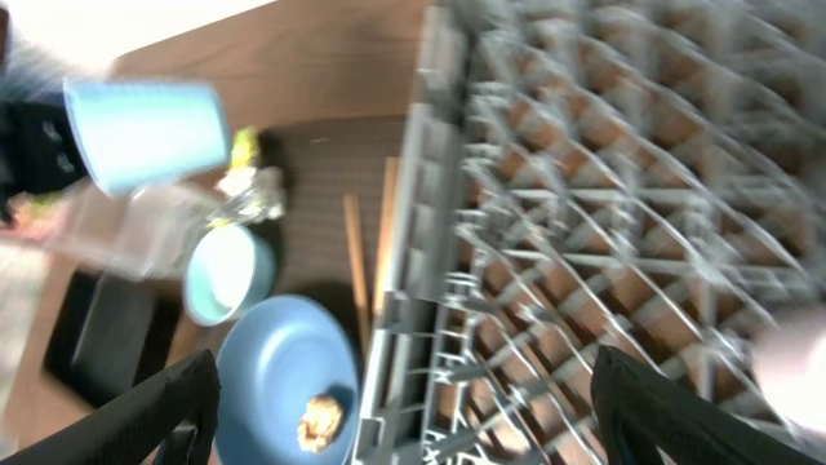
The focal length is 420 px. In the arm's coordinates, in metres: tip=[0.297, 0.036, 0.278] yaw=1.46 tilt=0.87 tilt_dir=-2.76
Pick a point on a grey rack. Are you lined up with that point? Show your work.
Grey rack: at (609, 212)
Spot straight below the gripper: (583, 371)
Error right in the image ≈ 0.035 m
Error up in the image ≈ 0.123 m
Image right, in the arm's axes = (cos(yaw), sin(yaw)) = (cos(1.46), sin(1.46)) = (0.111, 0.994)
Image up, in the arm's axes = (-sin(yaw), cos(yaw)) = (-0.994, 0.111)
Move = error right * image right + error up * image up = 0.035 * (0.111, 0.994) + 0.123 * (-0.994, 0.111) = (-0.118, 0.048) m
Target = tip + move = (0.297, 0.036) + (-0.118, 0.048) = (0.179, 0.084) m
Length of the move = sqrt((-0.118)^2 + 0.048^2) = 0.127 m
Lined up (within 0.02 m)? 0.127 >= 0.02, so no
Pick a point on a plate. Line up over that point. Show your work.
Plate: at (285, 357)
Spot straight below the gripper: (583, 371)
Error right in the image ≈ -0.314 m
Error up in the image ≈ 0.011 m
Image right, in the arm's axes = (cos(yaw), sin(yaw)) = (cos(1.46), sin(1.46)) = (0.111, 0.994)
Image up, in the arm's axes = (-sin(yaw), cos(yaw)) = (-0.994, 0.111)
Move = error right * image right + error up * image up = -0.314 * (0.111, 0.994) + 0.011 * (-0.994, 0.111) = (-0.046, -0.311) m
Target = tip + move = (0.297, 0.036) + (-0.046, -0.311) = (0.251, -0.275) m
Length of the move = sqrt((-0.046)^2 + (-0.311)^2) = 0.314 m
Lined up before moving (within 0.02 m)? 0.314 >= 0.02, so no
